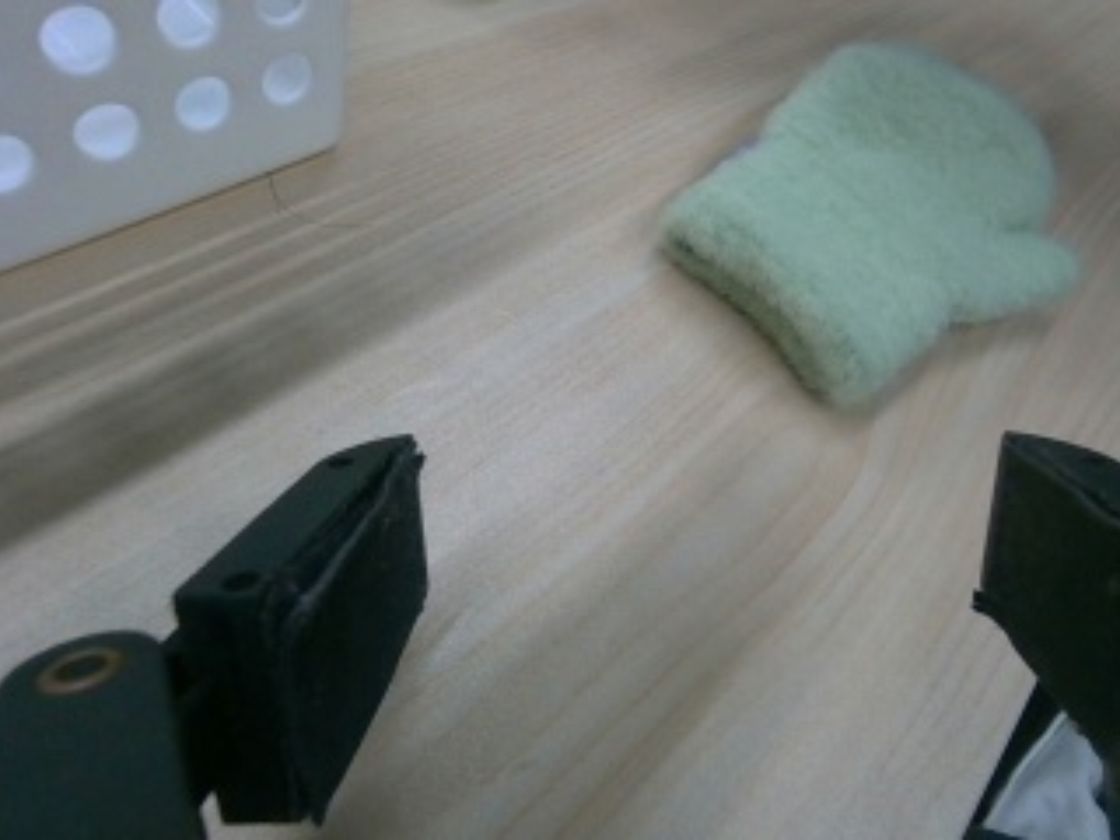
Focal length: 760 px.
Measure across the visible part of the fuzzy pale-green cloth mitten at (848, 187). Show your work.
True size ≈ 7.2 cm
Opposite edges: (777, 109), (971, 320)
Size in pixels = √((971 - 777)² + (320 - 109)²) = 287 px
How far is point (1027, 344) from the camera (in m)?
0.197
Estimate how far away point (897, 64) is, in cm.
20.8
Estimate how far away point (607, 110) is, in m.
0.190
